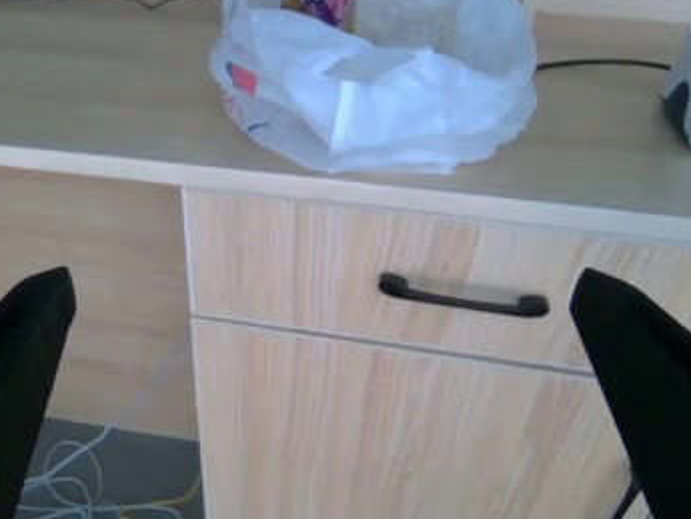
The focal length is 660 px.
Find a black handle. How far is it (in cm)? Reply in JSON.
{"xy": [393, 285], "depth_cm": 46.3}
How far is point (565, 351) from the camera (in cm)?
48.3
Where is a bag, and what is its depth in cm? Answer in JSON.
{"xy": [403, 99], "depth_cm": 37.0}
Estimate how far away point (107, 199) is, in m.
0.972
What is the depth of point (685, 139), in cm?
49.0
